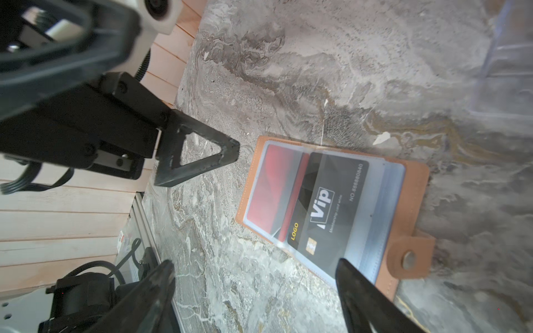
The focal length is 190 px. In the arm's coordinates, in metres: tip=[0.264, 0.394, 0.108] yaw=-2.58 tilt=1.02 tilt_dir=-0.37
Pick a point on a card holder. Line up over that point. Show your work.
Card holder: pixel (415, 195)
Going straight down, the gripper lands at: (327, 253)
Gap right in the picture ≈ 0.062 m
Gap up in the picture ≈ 0.039 m
Picture right, in the arm's axes = (cos(yaw), sin(yaw)) = (cos(-2.58), sin(-2.58)) = (-0.846, -0.533)
Picture up, in the arm's axes = (-sin(yaw), cos(yaw)) = (0.533, -0.846)
Move = gap right · picture right + gap up · picture up = 0.062 · (-0.846, -0.533) + 0.039 · (0.533, -0.846) = (-0.032, -0.066) m
Target = tip + move = (0.264, 0.394) + (-0.032, -0.066) = (0.232, 0.328) m
Length of the move = √((-0.032)² + (-0.066)²) = 0.073 m
Already lined up (within 0.02 m)? 0.073 ≥ 0.02, so no
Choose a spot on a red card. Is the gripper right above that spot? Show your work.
Red card: pixel (271, 184)
Going straight down, the gripper lands at: (327, 253)
Gap right in the picture ≈ -0.056 m
Gap up in the picture ≈ 0.060 m
Picture right, in the arm's axes = (cos(yaw), sin(yaw)) = (cos(-2.58), sin(-2.58)) = (-0.846, -0.533)
Picture up, in the arm's axes = (-sin(yaw), cos(yaw)) = (0.533, -0.846)
Move = gap right · picture right + gap up · picture up = -0.056 · (-0.846, -0.533) + 0.060 · (0.533, -0.846) = (0.079, -0.021) m
Target = tip + move = (0.264, 0.394) + (0.079, -0.021) = (0.343, 0.373) m
Length of the move = √(0.079² + (-0.021)²) = 0.082 m
Lined up (within 0.02 m)? 0.082 ≥ 0.02, so no
